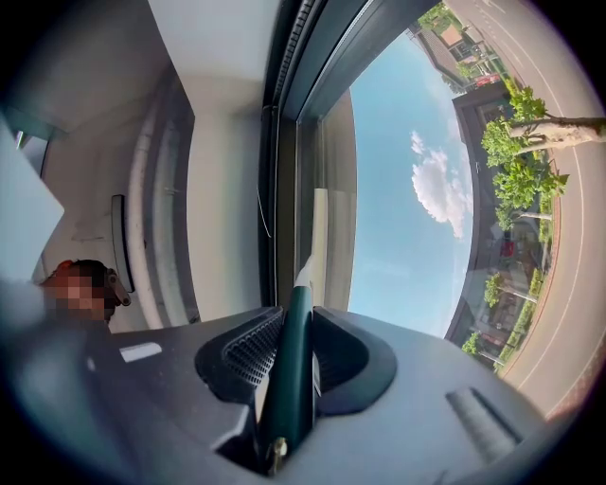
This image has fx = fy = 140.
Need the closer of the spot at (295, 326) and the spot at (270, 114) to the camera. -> It's the spot at (295, 326).
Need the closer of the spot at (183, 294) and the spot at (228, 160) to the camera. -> It's the spot at (228, 160).
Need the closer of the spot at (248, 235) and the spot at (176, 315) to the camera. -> It's the spot at (248, 235).
